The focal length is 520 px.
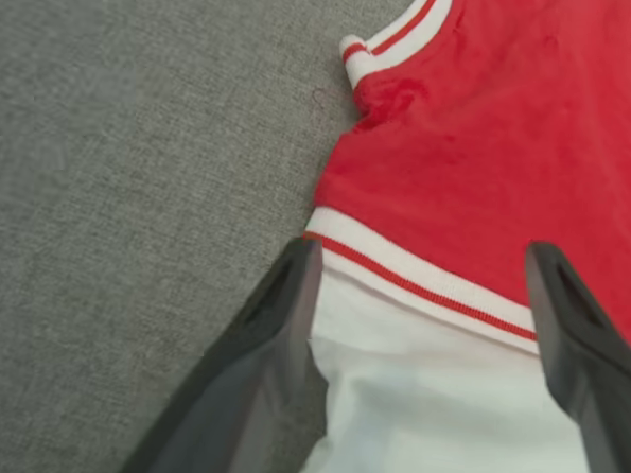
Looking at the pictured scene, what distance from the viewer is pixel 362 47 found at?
0.178m

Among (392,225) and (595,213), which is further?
(595,213)

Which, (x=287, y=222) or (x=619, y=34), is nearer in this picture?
(x=287, y=222)

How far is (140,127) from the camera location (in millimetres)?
149

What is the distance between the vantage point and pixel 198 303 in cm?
13.7

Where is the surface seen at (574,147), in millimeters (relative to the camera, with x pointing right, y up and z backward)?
(106, 36, -201)

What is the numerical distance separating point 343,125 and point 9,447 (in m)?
0.121

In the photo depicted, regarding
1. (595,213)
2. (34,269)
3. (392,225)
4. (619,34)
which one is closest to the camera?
(34,269)

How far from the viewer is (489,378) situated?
13.8 centimetres

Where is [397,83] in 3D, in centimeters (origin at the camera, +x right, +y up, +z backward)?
(2.8, 5.3, -17.8)

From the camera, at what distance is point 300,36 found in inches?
7.19

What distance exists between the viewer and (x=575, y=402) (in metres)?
0.079

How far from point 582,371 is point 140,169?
0.382ft

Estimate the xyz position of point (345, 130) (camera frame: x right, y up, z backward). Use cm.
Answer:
(1.0, 3.4, -17.2)

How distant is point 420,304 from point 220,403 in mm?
84

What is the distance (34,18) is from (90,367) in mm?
95

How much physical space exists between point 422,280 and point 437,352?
0.070 ft

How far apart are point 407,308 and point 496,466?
0.158 feet

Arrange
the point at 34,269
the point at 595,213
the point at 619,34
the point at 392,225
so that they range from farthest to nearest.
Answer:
the point at 619,34 > the point at 595,213 > the point at 392,225 > the point at 34,269

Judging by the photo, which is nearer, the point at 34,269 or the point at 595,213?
the point at 34,269

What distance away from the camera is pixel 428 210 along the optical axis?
16.2 centimetres

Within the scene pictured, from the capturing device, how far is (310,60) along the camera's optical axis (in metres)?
0.179

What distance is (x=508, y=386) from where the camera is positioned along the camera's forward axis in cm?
13.9
